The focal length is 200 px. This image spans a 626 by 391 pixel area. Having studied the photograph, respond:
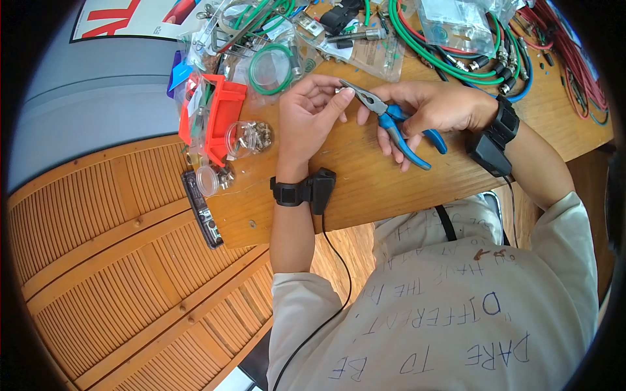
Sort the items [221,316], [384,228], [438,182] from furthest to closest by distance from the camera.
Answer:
[221,316] > [384,228] > [438,182]

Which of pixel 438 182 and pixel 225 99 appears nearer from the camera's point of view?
pixel 438 182

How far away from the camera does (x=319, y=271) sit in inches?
54.19

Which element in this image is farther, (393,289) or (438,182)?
(393,289)

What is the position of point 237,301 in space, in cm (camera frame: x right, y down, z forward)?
(-40.9, 50.8, 89.8)

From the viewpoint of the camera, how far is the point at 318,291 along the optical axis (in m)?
0.328

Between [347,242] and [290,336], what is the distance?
3.279ft

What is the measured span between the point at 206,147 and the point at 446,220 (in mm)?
491

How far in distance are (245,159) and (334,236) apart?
0.936m

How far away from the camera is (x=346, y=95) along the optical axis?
0.215m

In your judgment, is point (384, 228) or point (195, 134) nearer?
point (195, 134)

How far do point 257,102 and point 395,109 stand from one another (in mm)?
250

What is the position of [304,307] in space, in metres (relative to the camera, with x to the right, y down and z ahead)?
(-0.020, 0.169, 0.297)

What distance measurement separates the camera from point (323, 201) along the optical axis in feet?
0.999

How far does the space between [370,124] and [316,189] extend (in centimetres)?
12.4

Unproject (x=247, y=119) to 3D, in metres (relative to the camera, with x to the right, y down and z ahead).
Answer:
(-0.136, -0.164, 0.353)

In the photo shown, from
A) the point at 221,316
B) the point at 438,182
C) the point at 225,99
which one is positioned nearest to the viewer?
the point at 438,182

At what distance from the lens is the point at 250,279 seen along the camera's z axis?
3.285 feet

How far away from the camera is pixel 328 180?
28.0cm

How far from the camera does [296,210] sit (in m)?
0.310

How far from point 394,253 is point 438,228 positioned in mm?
108

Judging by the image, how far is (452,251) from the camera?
276 mm

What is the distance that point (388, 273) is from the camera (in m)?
0.340
